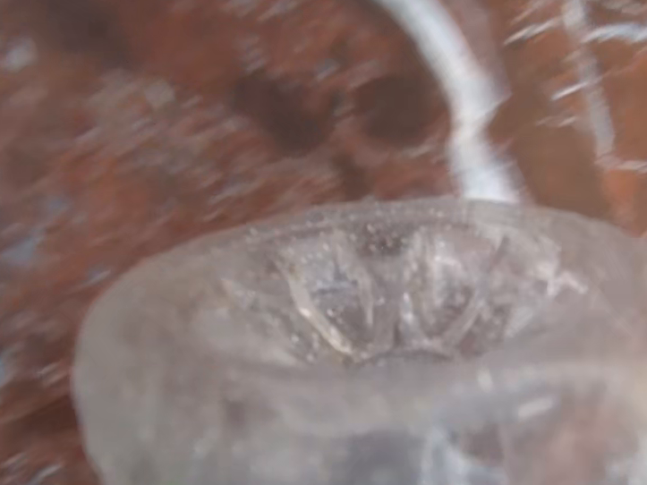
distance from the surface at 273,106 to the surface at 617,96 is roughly 7.8 cm
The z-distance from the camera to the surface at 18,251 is 9.7 cm.
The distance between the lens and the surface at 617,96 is 13.3 cm.
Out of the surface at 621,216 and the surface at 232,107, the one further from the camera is the surface at 621,216.
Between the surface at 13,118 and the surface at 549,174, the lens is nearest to the surface at 13,118.
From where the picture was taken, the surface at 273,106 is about 10.7 cm away.
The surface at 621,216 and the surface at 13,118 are 12.3 cm apart.
